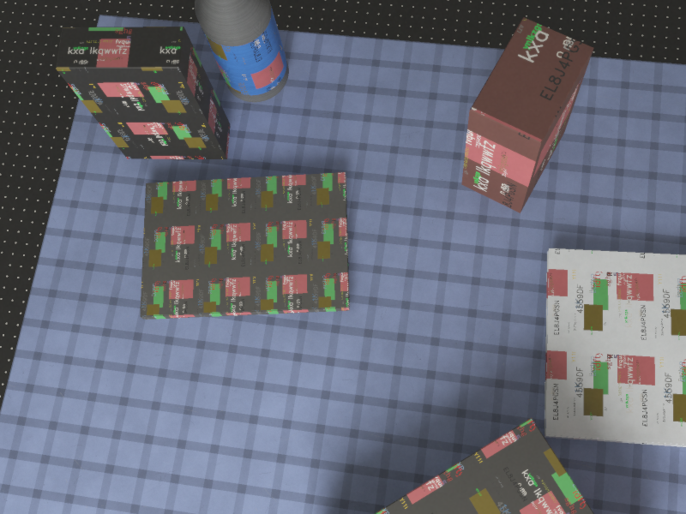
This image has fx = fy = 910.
camera depth of the book at (245, 247): 83.6 centimetres
the box at (522, 113) distance from the book at (245, 247): 28.7 centimetres
camera proximity the box at (522, 113) vs the surface at (129, 322): the box at (522, 113)
the surface at (242, 363) depth estimate: 81.7 centimetres
